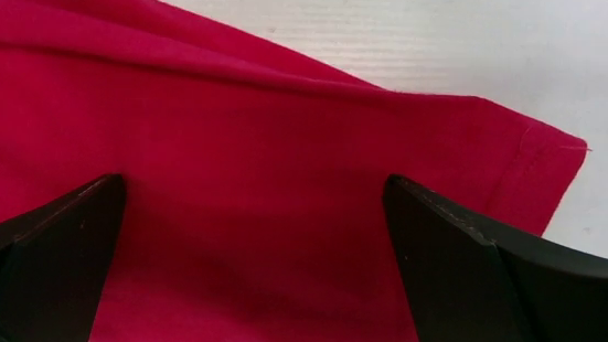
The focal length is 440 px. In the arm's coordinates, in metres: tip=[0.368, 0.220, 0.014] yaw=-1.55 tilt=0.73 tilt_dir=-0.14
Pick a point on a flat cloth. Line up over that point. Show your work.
Flat cloth: at (233, 137)
Where the gripper would land: (251, 184)
Gap right in the picture ≈ -0.007 m
Gap up in the picture ≈ 0.016 m
Picture right, in the arm's axes = (cos(yaw), sin(yaw)) = (cos(-1.55), sin(-1.55)) = (0.021, -1.000)
Picture up, in the arm's axes = (-sin(yaw), cos(yaw)) = (1.000, 0.021)
Move = gap right × picture right + gap up × picture up = -0.007 × (0.021, -1.000) + 0.016 × (1.000, 0.021) = (0.016, 0.007) m
New position = tip + move = (0.368, 0.220) + (0.016, 0.007) = (0.384, 0.227) m
Distance to move = √(0.016² + 0.007²) = 0.017 m
Lined up to begin with (within 0.02 m)? 0.017 < 0.02, so yes
